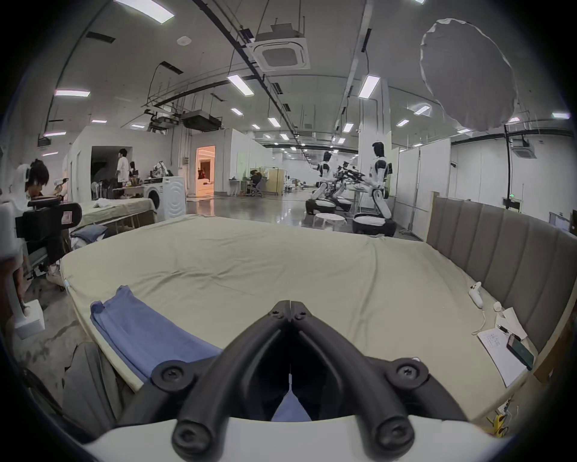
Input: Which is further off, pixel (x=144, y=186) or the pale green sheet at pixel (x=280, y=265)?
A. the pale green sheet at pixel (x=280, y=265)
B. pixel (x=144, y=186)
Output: B.
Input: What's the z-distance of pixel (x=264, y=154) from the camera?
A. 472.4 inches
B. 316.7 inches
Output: B.
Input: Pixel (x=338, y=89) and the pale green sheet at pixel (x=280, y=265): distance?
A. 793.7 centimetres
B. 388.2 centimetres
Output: A.
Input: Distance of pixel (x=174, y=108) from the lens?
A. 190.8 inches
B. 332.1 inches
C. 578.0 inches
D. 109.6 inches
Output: A.
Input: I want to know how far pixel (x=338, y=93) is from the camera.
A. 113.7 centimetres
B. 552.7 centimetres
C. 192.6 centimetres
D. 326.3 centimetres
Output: B.
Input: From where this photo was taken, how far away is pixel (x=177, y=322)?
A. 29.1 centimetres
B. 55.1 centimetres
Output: A.
